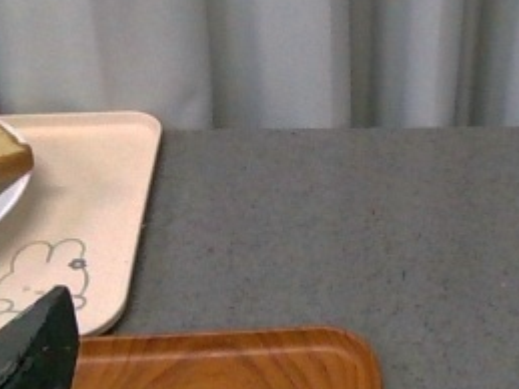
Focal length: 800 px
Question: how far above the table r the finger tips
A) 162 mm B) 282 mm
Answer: B

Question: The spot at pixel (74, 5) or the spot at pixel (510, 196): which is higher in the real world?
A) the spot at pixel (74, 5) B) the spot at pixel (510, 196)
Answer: A

